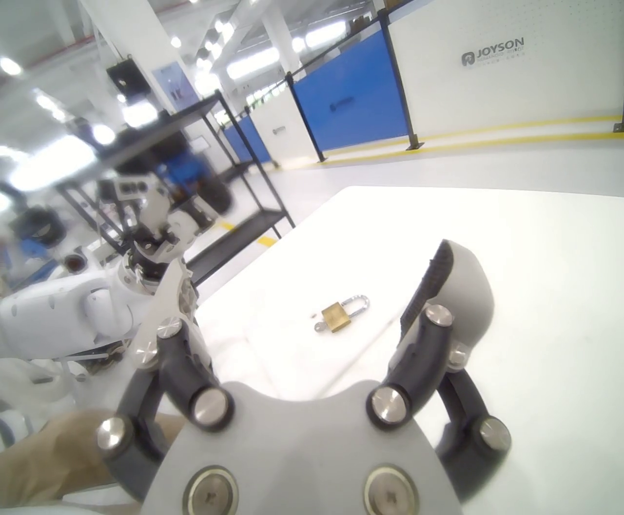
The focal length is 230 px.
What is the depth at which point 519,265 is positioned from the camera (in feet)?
0.99

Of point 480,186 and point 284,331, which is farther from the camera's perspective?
point 480,186

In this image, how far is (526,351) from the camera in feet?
0.75

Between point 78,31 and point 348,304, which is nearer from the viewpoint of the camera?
point 348,304

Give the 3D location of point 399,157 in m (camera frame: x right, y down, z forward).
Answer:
(0.871, -0.854, 2.242)

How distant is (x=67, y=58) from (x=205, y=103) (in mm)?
5015

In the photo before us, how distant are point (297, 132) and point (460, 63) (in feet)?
7.15

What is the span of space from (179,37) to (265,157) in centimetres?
276.8

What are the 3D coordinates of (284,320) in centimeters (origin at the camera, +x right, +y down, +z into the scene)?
(-4.5, 13.4, 42.3)

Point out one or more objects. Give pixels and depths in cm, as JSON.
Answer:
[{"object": "padlock", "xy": [336, 318], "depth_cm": 36.3}, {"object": "key", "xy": [318, 328], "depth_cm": 37.1}]

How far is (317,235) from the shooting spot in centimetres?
60.4

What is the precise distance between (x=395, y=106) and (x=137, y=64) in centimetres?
285.4

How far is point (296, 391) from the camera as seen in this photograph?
31.0cm

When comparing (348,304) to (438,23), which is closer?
(348,304)

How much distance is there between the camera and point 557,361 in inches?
8.22

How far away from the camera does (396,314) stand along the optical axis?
33.1 centimetres

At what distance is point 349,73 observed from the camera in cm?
225.4

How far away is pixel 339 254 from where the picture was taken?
19.77 inches
